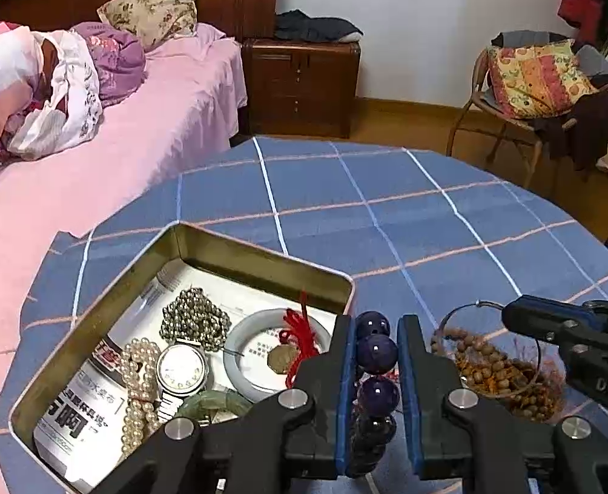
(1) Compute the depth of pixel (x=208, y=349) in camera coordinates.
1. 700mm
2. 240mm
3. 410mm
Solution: 2.
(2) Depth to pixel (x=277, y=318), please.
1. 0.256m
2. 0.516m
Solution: 1.
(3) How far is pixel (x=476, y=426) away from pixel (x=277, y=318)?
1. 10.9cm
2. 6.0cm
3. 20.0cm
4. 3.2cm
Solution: 3.
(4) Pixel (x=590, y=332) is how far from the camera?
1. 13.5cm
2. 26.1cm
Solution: 1.
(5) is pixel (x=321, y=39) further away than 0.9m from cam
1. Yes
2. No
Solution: 1.
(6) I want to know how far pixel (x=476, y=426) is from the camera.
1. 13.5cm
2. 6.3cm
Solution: 2.
